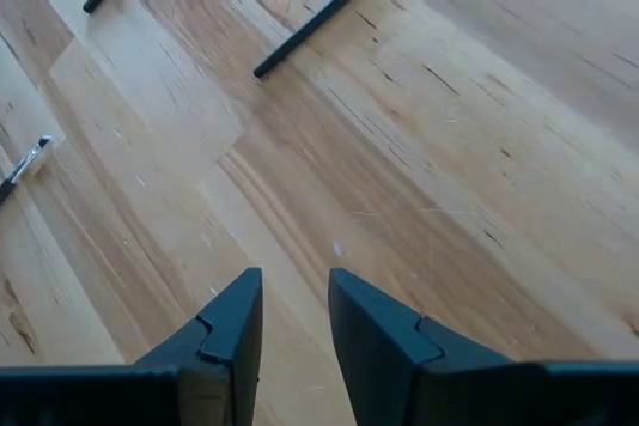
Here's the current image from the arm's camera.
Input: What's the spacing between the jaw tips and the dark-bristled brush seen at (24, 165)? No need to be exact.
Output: 22cm
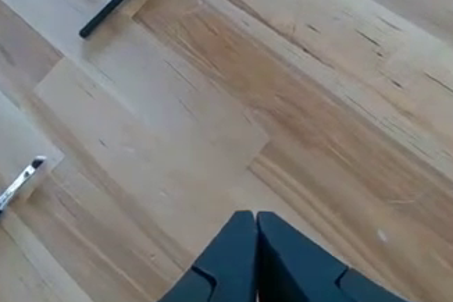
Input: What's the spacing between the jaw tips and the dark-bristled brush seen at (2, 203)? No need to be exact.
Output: 21cm
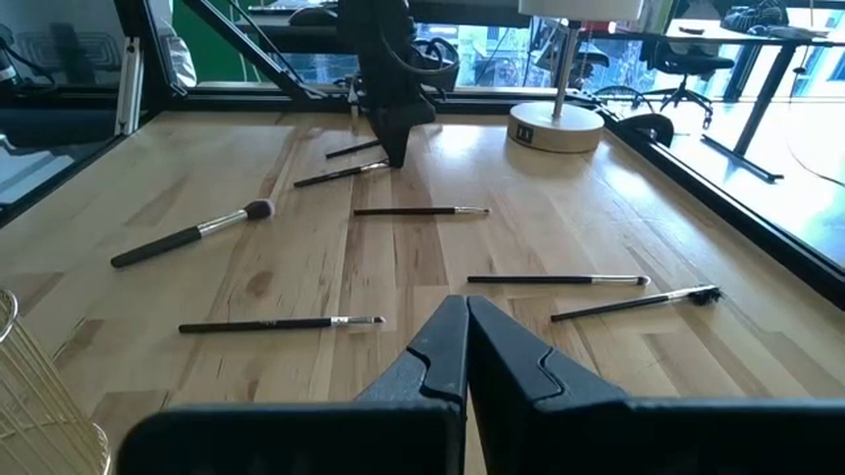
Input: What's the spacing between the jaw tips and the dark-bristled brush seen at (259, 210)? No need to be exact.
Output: 36cm
